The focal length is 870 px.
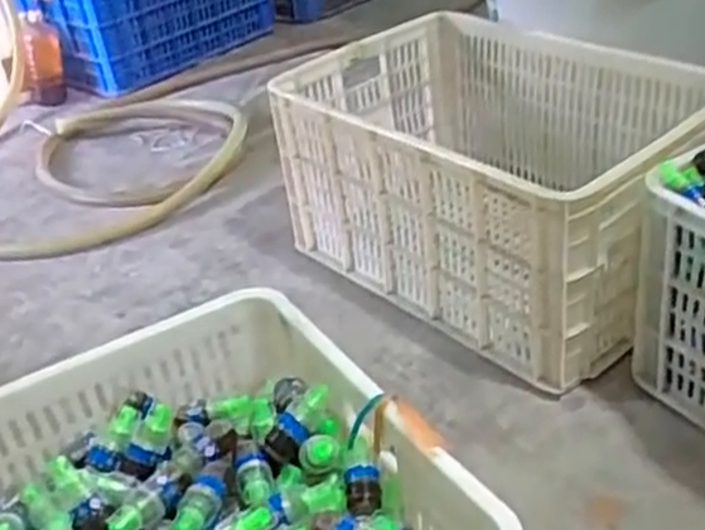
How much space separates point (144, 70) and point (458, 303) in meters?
1.342

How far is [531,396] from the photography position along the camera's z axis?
1.130m

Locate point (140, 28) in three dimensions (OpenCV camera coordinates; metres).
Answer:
(-0.535, -0.597, 2.183)

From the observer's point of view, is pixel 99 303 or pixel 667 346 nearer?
pixel 667 346

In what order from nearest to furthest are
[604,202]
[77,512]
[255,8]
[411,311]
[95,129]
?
[77,512] < [604,202] < [411,311] < [95,129] < [255,8]

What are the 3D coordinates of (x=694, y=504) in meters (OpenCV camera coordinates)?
(0.398, 0.278, 1.015)

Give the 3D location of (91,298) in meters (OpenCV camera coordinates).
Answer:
(-0.448, 0.057, 1.491)

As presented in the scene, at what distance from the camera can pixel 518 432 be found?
1.090m

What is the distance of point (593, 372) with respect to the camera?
118.1cm

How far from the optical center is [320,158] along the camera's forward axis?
1.354m

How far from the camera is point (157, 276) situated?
149.3 centimetres

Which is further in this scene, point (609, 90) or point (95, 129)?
point (95, 129)

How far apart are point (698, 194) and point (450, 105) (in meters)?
0.728

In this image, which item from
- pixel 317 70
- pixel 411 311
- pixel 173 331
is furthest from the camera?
pixel 317 70

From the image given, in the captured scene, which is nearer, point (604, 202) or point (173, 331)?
point (173, 331)

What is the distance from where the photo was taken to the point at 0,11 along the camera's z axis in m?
2.144

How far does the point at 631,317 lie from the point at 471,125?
60.3cm

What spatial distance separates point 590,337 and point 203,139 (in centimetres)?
106.8

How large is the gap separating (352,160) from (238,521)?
72.6 cm

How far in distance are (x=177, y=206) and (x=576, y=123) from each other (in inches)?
29.18

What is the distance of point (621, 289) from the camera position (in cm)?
113.2

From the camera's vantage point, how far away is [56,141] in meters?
1.983

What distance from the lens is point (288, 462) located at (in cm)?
77.1
